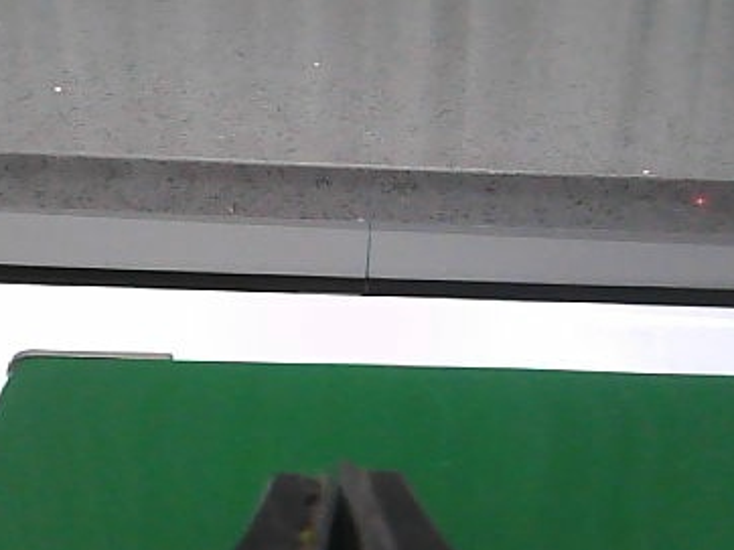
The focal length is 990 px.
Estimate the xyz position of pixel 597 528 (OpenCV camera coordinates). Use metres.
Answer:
(0.091, 0.101, 0.395)

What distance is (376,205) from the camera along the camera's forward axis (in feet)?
2.09

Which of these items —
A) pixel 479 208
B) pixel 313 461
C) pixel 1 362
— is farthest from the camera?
pixel 479 208

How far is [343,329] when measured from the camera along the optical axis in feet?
2.08

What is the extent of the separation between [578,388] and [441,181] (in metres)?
0.20

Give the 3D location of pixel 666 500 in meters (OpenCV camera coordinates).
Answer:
(0.122, 0.092, 0.410)

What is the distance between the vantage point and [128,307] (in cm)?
64.7

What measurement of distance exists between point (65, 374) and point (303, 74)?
1.207ft

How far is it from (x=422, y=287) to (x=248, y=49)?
0.27 meters

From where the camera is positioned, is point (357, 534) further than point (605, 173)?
No

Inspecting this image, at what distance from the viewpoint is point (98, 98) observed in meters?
0.70

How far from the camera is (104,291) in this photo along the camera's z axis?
0.66 meters

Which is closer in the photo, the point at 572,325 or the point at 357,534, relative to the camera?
the point at 357,534

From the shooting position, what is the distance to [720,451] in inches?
17.23

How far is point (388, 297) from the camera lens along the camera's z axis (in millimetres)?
670

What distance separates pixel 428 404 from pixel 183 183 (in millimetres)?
254

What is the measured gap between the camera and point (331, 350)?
24.15 inches

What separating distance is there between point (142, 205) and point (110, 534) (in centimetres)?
30.0

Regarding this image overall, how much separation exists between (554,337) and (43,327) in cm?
32.3

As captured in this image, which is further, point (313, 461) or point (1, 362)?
point (1, 362)

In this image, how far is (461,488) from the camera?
41.2 cm

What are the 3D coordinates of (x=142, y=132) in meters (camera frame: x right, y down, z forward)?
(-0.147, -0.093, 0.652)

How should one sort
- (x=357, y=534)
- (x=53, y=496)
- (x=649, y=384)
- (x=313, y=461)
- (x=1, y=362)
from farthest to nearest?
(x=1, y=362), (x=649, y=384), (x=313, y=461), (x=53, y=496), (x=357, y=534)
